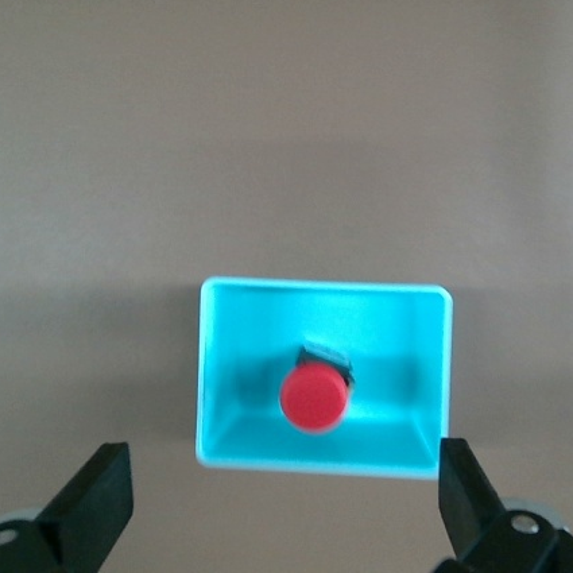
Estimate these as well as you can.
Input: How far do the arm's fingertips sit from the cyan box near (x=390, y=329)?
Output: 0.214 m.
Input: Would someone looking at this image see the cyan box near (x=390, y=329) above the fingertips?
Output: Yes.
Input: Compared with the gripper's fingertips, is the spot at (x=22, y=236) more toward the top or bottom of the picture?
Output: Top.
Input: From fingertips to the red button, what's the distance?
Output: 0.130 m.
